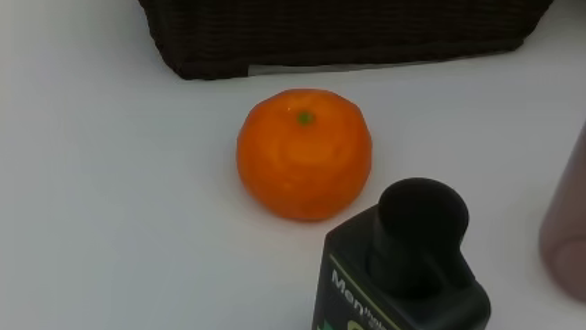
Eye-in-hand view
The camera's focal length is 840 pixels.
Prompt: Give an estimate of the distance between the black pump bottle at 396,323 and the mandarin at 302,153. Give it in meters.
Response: Approx. 0.143 m

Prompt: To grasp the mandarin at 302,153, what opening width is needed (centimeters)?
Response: Approx. 7.2 cm

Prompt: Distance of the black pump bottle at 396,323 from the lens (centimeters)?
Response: Approx. 31.8 cm

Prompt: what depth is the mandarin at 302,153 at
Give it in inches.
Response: Approx. 17.2 in

